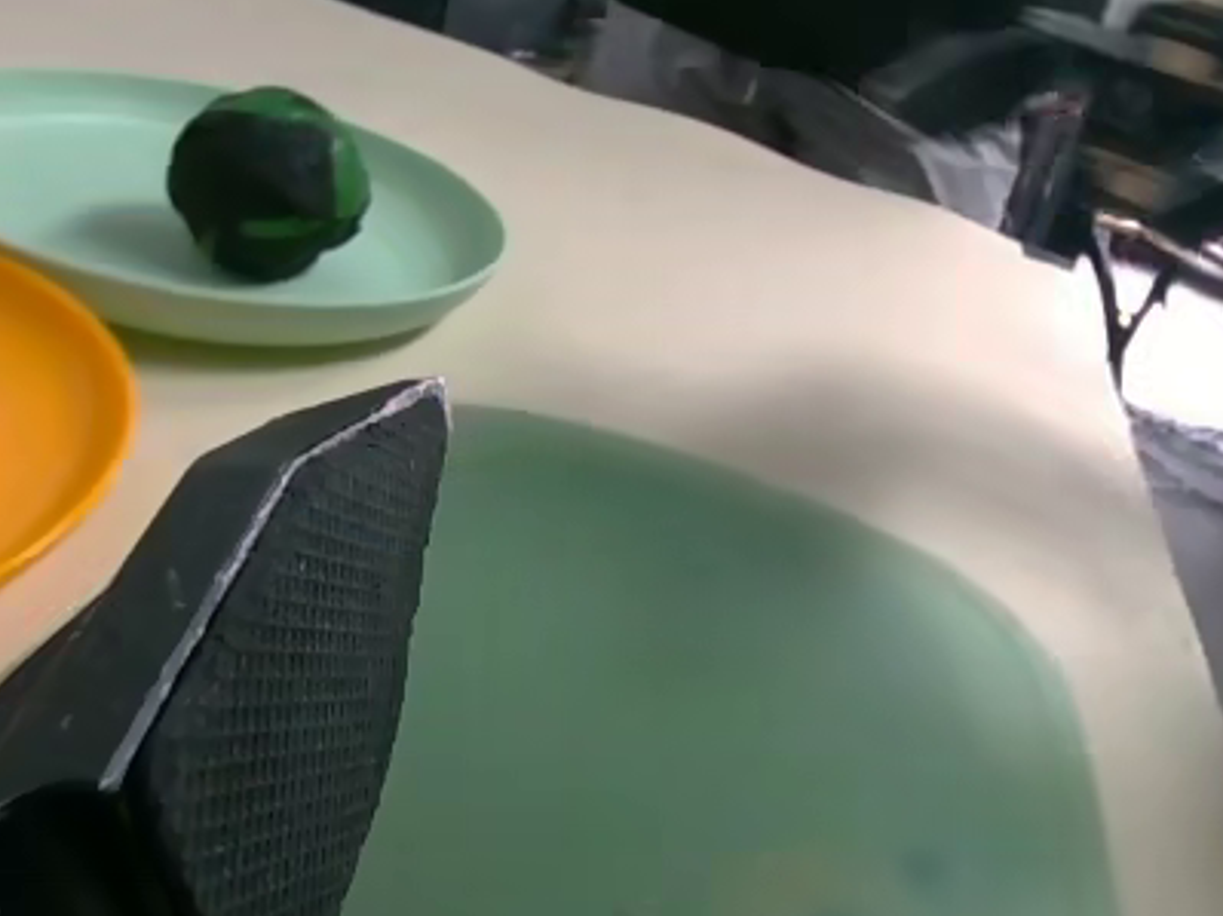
How about the dark green-and-black ball, does it exceed 1.6 inches across? (yes/no)

yes

